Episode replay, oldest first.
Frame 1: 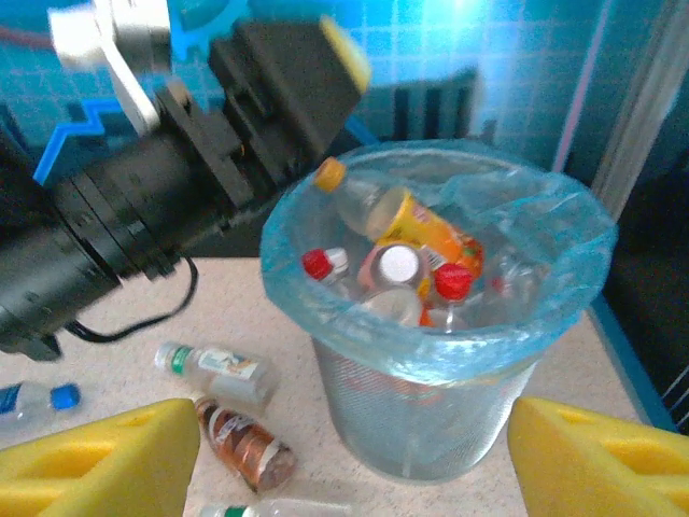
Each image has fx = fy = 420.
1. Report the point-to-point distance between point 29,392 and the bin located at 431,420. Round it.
The Euclidean distance from point 29,392 to the bin located at 431,420 measures 49 cm.
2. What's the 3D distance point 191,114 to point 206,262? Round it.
The distance of point 191,114 from point 206,262 is about 62 cm.
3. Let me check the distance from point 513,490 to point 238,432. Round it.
The straight-line distance between point 513,490 and point 238,432 is 31 cm.
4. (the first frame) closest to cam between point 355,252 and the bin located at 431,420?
Between point 355,252 and the bin located at 431,420, the one that comes first in depth is the bin located at 431,420.
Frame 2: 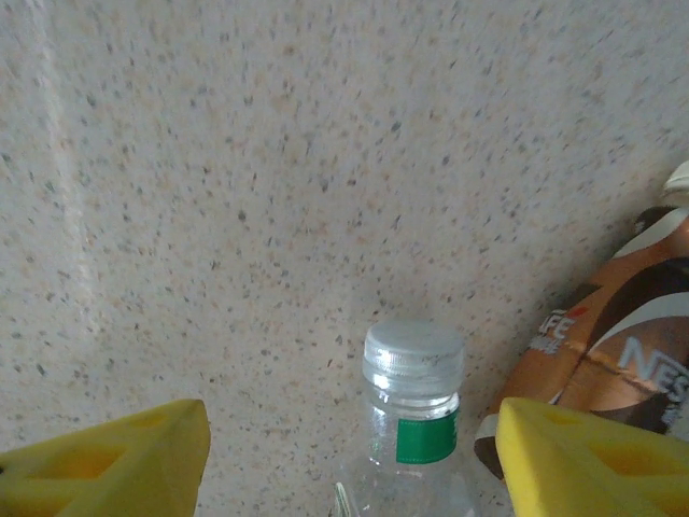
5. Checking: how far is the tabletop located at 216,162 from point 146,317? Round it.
The distance separating the tabletop located at 216,162 and point 146,317 is roughly 7 cm.
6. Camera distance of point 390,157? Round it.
From the viewpoint of this photo, point 390,157 is 18 cm away.
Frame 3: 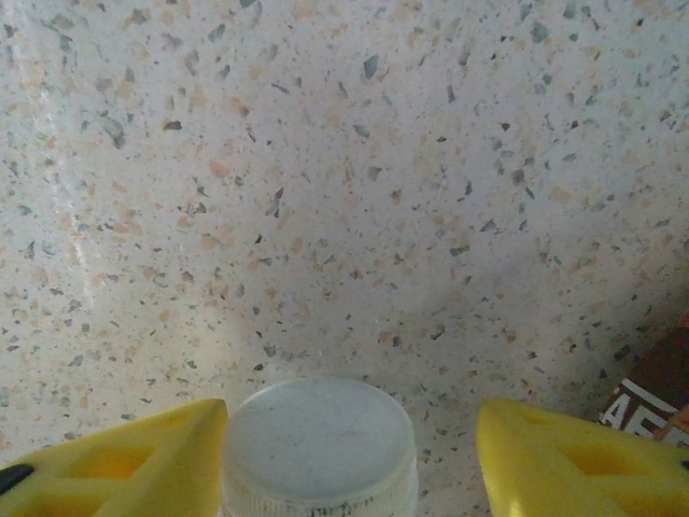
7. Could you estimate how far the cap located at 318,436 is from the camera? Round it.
The z-distance from the camera to the cap located at 318,436 is 9 cm.
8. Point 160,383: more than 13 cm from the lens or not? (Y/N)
N
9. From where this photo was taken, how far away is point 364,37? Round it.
Point 364,37 has a depth from the camera of 8 cm.
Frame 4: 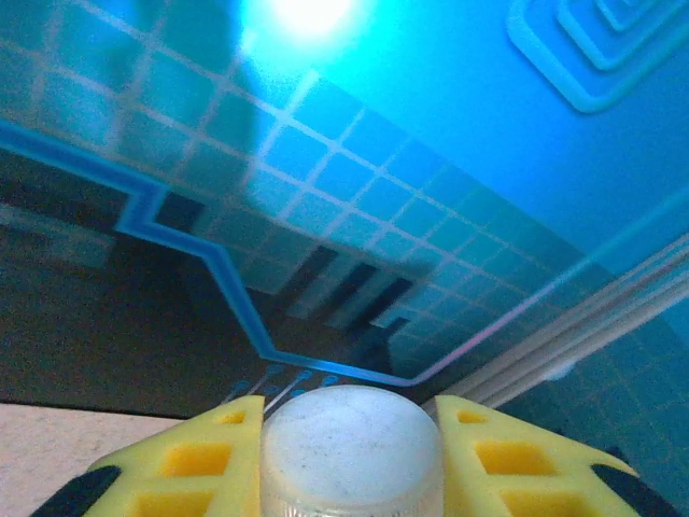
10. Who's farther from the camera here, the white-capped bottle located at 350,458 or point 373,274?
For the white-capped bottle located at 350,458 versus point 373,274, the deeper object is point 373,274.
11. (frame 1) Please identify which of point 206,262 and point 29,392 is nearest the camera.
Between point 206,262 and point 29,392, the lens is nearest to point 29,392.
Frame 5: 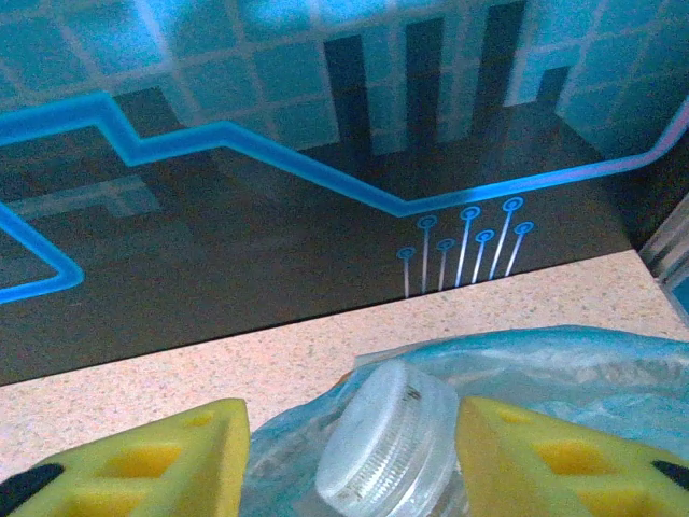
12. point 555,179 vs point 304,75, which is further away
Of point 555,179 and point 304,75, the one sitting further away is point 555,179.
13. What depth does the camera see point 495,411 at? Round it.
The estimated depth of point 495,411 from the camera is 8 cm.
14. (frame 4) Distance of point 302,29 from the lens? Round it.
Point 302,29 appears at a camera distance of 21 cm.
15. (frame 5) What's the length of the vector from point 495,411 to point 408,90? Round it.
The segment joining point 495,411 and point 408,90 has a length of 21 cm.
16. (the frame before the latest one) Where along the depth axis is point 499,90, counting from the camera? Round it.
Along the camera's viewing axis, point 499,90 is 26 cm out.
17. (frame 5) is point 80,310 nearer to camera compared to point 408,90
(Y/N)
N
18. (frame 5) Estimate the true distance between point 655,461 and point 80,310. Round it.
Between point 655,461 and point 80,310, the distance is 42 cm.
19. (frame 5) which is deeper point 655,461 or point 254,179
Of point 655,461 and point 254,179, the more distant from the viewpoint is point 254,179.
